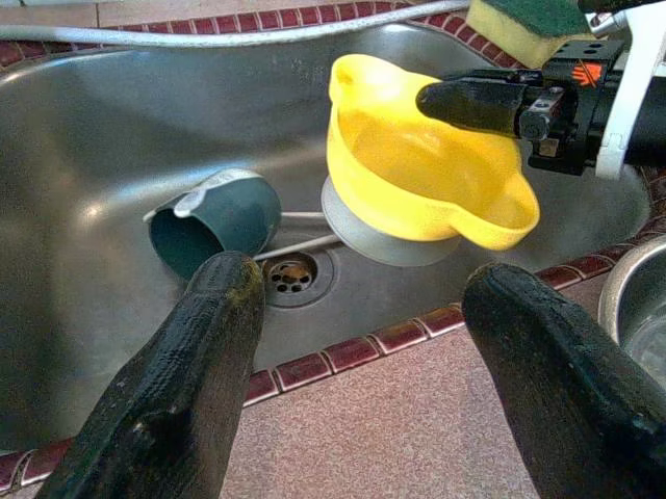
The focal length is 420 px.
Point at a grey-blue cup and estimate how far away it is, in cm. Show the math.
Position in the image: (232, 210)
Edges: (160, 257), (274, 191)
Size in pixels = sqrt((274 - 160)^2 + (257 - 191)^2) = 132 px
True size: about 11.1 cm
Depth = focal length * true size / size in pixels = 420 * 11.1 / 132 = 35.3 cm
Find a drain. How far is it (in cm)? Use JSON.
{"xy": [299, 278], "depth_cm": 39.8}
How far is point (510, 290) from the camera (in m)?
0.086
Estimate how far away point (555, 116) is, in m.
0.195
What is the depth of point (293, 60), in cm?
40.2
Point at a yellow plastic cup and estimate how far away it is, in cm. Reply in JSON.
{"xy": [421, 179], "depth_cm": 26.9}
